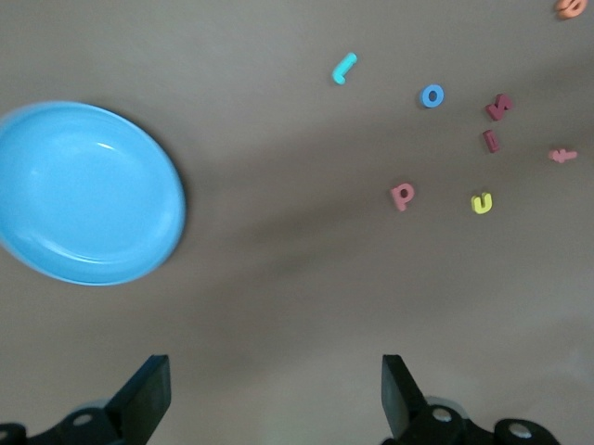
Find how much the blue plate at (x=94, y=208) is above or below the end effector axis, per the wrist camera. No need to be exact.
Up by 62 mm
Operator question: is the blue plate on the right of the gripper? Yes or no?
No
How far away from the viewer does the blue plate sit? No need to be exact.
395 mm
